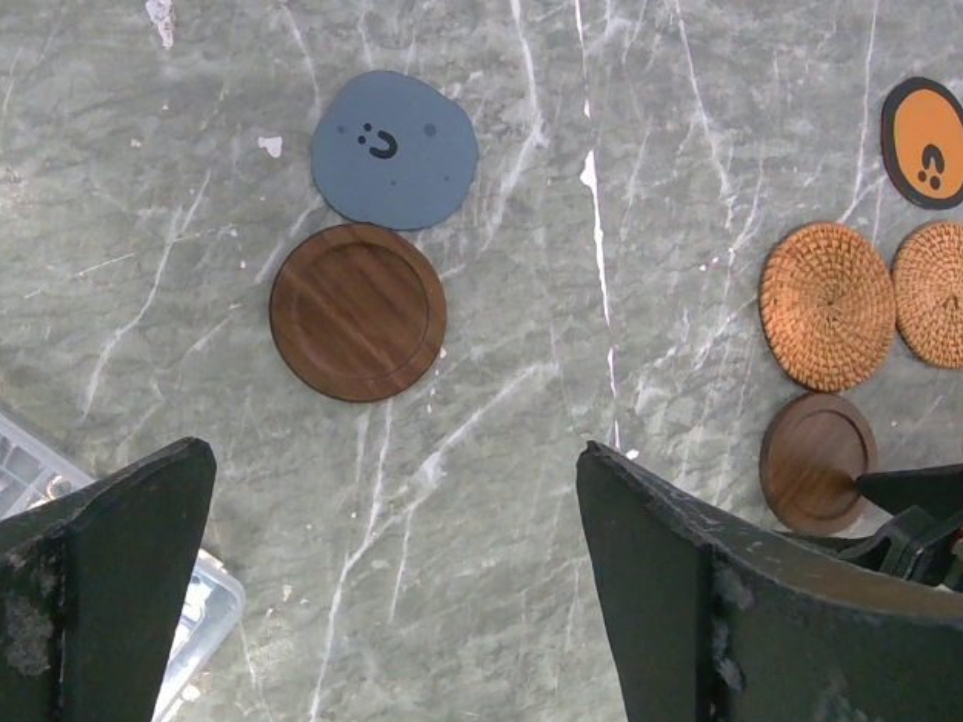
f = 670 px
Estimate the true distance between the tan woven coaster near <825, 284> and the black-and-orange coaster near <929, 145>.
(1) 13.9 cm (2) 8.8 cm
1
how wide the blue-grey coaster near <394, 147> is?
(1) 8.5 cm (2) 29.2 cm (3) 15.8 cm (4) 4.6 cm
1
